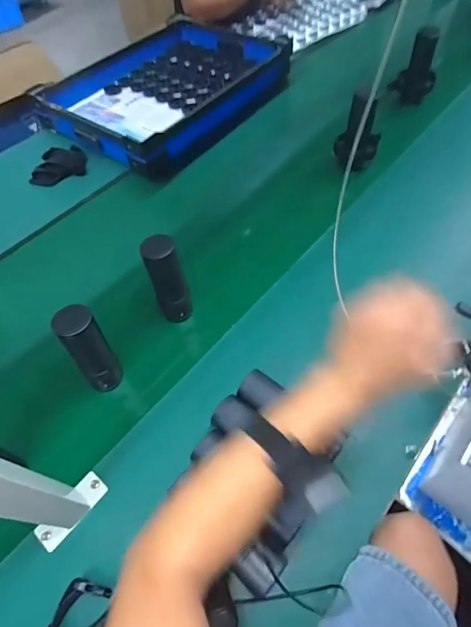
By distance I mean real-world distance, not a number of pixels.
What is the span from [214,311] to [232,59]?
832 mm

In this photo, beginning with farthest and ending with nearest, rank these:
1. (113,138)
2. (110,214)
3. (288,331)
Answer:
(110,214)
(113,138)
(288,331)

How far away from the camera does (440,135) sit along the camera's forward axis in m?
1.009

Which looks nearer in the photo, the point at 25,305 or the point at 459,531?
the point at 459,531

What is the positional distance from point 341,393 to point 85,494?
1.288 ft

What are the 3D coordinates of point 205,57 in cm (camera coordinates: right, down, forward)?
(-9.6, -83.6, 124.8)

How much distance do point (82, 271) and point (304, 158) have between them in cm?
62.4

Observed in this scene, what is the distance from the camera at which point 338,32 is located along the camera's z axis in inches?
53.96

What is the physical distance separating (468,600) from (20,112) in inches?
107.50

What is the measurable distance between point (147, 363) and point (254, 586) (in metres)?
0.408

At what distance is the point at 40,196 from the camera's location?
93.6 cm

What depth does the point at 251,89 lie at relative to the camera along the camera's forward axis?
41.96 inches

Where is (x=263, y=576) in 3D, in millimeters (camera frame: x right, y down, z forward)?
(32, 300, 437)

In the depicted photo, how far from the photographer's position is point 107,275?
103.5 centimetres

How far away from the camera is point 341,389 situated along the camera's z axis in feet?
1.214

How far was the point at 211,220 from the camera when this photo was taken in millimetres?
964

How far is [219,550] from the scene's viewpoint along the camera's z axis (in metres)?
0.292

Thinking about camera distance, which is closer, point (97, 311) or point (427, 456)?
point (427, 456)

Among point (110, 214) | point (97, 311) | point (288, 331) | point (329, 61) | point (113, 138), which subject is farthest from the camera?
point (329, 61)

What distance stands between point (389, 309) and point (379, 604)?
0.312 m

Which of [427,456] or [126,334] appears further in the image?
[126,334]

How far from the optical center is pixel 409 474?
53.7 cm

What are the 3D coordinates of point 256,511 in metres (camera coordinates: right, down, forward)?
(0.017, 0.160, 0.308)
